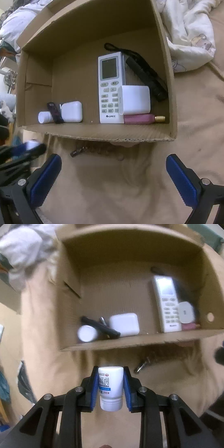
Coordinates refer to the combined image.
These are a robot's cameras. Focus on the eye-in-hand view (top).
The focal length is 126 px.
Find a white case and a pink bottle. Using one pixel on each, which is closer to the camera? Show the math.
White case: at (72, 111), depth ≈ 23.9 cm
Pink bottle: at (141, 119), depth ≈ 17.7 cm
Comparison: 17.7 < 23.9
Closer: pink bottle
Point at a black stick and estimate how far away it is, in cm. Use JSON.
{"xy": [55, 113], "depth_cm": 24.9}
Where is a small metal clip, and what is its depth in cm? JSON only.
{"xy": [79, 151], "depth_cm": 22.9}
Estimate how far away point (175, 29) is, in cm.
15.7
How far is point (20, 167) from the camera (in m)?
0.117
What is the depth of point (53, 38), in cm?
18.7
